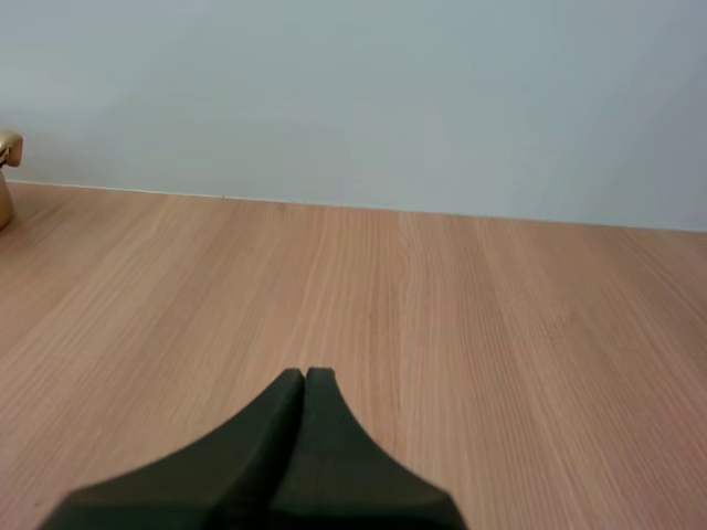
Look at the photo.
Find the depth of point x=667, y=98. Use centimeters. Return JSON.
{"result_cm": 39.8}
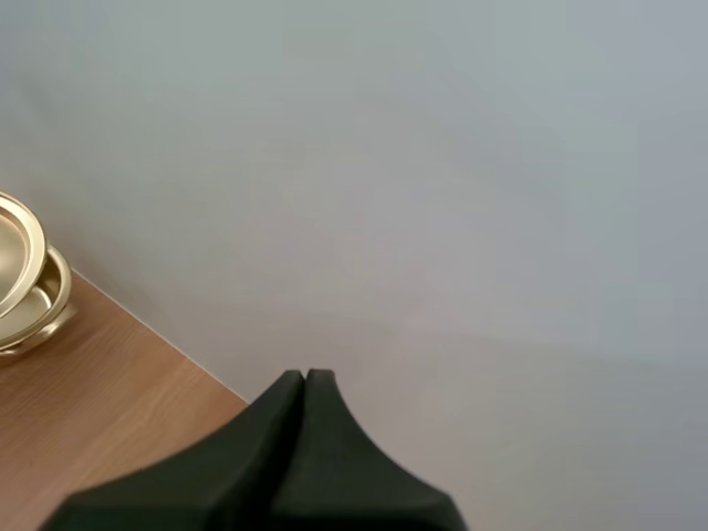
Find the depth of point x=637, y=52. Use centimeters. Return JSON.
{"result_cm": 18.6}
